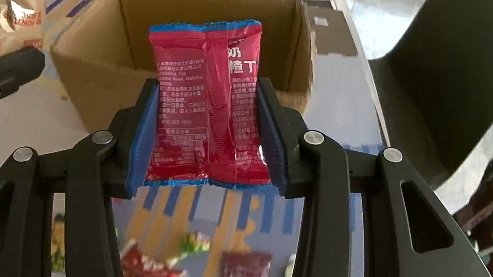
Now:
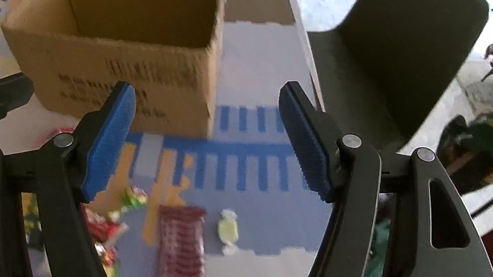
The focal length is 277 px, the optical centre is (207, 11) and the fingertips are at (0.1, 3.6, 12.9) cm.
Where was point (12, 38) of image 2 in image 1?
[62, 64]
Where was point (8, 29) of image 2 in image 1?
[58, 54]
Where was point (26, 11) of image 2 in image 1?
[79, 34]
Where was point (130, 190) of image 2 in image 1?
[191, 236]
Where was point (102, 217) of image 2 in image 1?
[160, 264]
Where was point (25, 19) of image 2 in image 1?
[78, 44]
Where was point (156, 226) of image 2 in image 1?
[217, 273]
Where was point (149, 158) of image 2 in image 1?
[211, 200]
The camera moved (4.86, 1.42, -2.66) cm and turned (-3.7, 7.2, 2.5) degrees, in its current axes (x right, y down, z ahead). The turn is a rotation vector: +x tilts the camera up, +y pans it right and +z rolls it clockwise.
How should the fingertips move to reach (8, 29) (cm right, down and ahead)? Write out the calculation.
Match in image 1: (58, 54)
Lens distortion: too large to triangulate
Depth ≈ 23.1 cm
Right of the camera ≈ -20.5 cm
Down from the camera ≈ 1.9 cm
From the fingertips = (right, down, depth) - fingertips = (-20.5, 1.9, 23.1) - (0.1, 3.6, 12.9) = (-20.6, -1.7, 10.2) cm
Is that point where the fingertips would close? no
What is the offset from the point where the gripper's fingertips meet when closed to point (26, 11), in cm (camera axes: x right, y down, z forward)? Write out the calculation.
Match in image 1: (79, 34)
Lens distortion: too large to triangulate
Depth ≈ 28.0 cm
Right of the camera ≈ -21.6 cm
Down from the camera ≈ 0.1 cm
From the fingertips = (right, down, depth) - fingertips = (-21.6, 0.1, 28.0) - (0.1, 3.6, 12.9) = (-21.7, -3.5, 15.1) cm
Is that point where the fingertips would close? no
